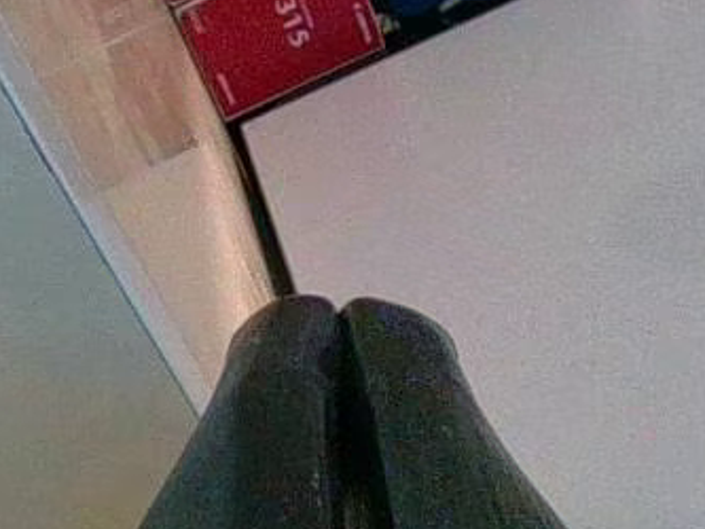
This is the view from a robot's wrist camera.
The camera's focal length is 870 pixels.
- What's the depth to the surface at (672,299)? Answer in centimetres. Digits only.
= 32.7
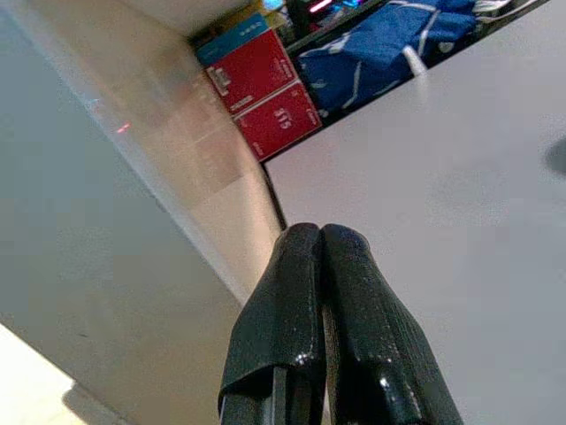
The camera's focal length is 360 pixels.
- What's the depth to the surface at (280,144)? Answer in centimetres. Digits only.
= 73.3
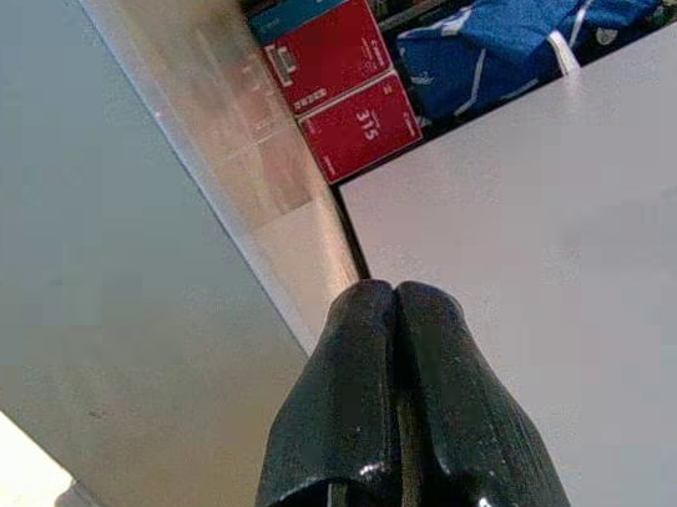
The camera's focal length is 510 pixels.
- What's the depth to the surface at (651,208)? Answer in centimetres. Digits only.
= 34.8
